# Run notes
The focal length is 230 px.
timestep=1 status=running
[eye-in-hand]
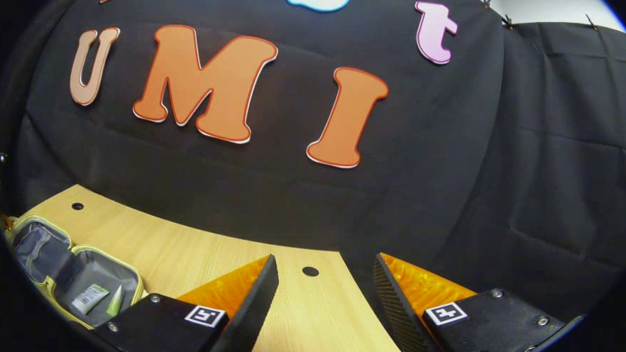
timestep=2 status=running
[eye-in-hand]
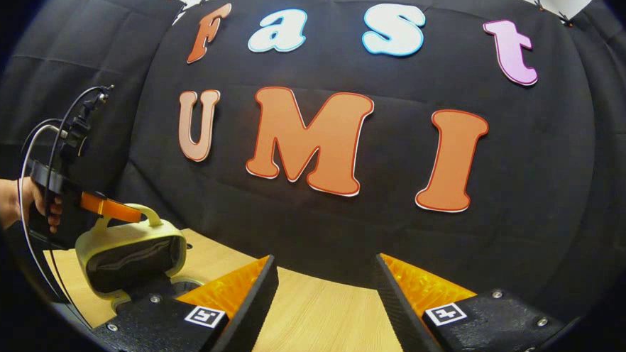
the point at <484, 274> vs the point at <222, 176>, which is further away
The farther one is the point at <222, 176>.
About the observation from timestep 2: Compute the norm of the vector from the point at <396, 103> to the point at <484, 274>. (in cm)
I get 65.5 centimeters.
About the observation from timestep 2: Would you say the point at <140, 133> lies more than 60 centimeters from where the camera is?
yes
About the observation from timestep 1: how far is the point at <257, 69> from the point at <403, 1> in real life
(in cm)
Roughly 48.8 centimeters in a straight line.
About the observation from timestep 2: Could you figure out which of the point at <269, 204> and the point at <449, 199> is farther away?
I think the point at <269, 204>.
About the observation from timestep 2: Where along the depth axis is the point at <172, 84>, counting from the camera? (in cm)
82.3 centimeters from the camera.
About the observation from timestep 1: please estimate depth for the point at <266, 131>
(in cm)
Close to 55.0 centimeters.
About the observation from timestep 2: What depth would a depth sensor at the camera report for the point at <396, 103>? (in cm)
51.8 centimeters or so.
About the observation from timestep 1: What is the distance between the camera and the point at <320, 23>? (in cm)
Looks like 44.9 centimeters.
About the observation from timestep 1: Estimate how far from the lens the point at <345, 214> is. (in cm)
68.8 centimeters or so.
